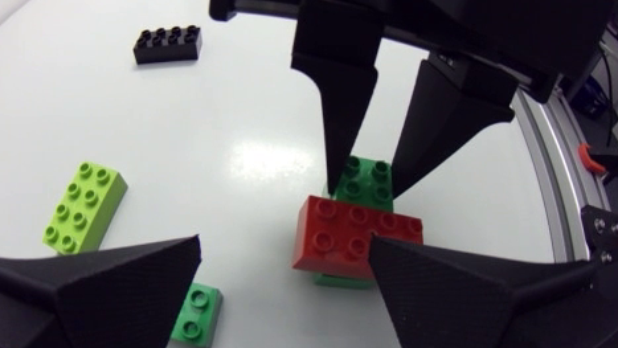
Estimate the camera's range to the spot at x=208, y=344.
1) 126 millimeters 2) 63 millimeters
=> 1)
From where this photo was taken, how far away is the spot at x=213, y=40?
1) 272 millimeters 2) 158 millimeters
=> 1)
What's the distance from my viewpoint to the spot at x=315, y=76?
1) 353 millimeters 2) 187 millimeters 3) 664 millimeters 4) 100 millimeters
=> 4)
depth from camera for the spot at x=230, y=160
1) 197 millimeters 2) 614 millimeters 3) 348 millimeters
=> 1)
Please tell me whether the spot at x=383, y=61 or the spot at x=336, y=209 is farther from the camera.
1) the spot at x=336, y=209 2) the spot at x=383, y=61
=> 2)
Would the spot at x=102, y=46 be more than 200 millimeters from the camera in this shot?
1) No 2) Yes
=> 2)
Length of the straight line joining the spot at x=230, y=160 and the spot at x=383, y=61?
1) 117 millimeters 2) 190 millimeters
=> 2)
